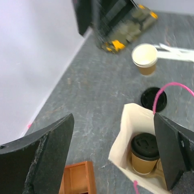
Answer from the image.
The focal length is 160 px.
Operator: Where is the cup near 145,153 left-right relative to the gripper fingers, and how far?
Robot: 7.8 centimetres to the right
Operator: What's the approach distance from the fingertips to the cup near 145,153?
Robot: 6.4 centimetres
